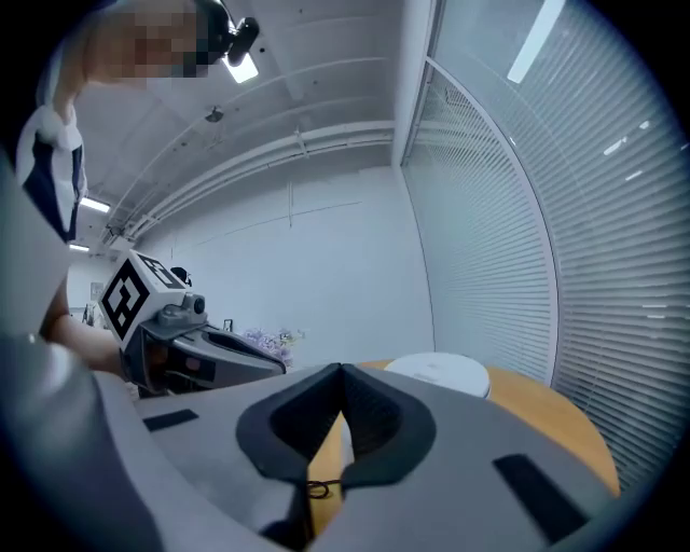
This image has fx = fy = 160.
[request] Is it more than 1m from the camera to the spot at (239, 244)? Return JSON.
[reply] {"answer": true}
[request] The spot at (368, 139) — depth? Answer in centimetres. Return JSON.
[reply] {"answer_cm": 138.1}
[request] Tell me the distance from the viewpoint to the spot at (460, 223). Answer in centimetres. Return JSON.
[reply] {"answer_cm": 78.9}
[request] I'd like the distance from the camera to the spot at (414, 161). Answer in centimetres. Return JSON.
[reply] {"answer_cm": 116.4}
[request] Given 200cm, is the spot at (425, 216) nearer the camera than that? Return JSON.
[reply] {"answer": true}
